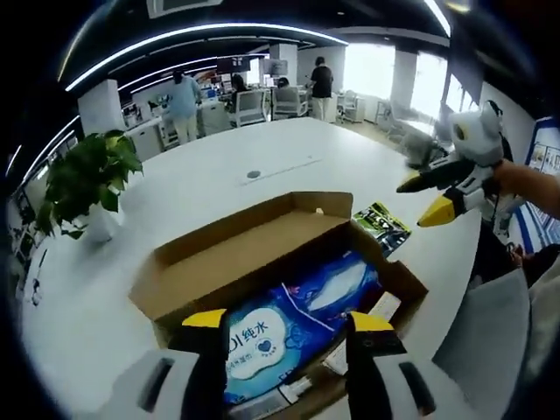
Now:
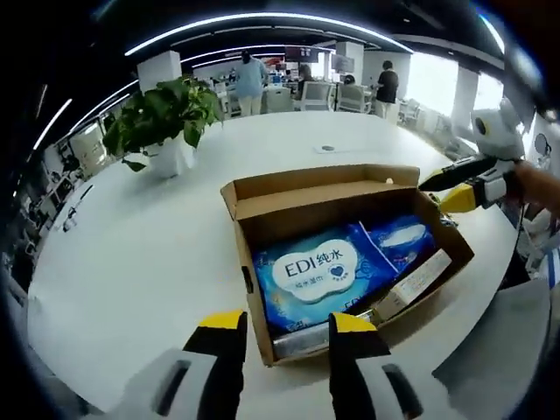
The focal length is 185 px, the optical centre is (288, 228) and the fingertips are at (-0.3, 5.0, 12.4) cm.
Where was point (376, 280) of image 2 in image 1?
[309, 348]
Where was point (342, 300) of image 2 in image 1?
[276, 373]
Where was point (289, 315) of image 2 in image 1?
[231, 390]
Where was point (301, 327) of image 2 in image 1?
[244, 400]
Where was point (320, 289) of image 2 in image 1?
[251, 367]
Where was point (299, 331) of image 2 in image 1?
[244, 403]
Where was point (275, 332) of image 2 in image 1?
[225, 405]
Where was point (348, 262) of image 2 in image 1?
[275, 335]
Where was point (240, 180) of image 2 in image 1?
[159, 248]
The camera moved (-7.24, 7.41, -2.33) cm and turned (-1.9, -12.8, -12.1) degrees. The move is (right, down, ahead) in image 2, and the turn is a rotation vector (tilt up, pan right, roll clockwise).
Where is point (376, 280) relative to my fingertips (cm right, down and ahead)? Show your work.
In image 1: (309, 348)
Lens distortion: too large to triangulate
Estimated depth ≈ 20.2 cm
Right of the camera ≈ 10.8 cm
Down from the camera ≈ 6.4 cm
Offset = (right, down, depth) − fingertips = (10.8, 6.4, 20.2) − (-0.3, 5.0, 12.4) = (11.1, 1.4, 7.8) cm
If I closed now, would that point be between the fingertips? no
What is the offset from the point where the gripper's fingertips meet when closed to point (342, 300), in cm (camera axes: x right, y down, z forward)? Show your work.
In image 1: (276, 373)
Lens distortion: too large to triangulate
Estimated depth ≈ 19.4 cm
Right of the camera ≈ 6.2 cm
Down from the camera ≈ 8.3 cm
Offset = (right, down, depth) − fingertips = (6.2, 8.3, 19.4) − (-0.3, 5.0, 12.4) = (6.5, 3.3, 7.0) cm
If I closed now, would that point be between the fingertips? no
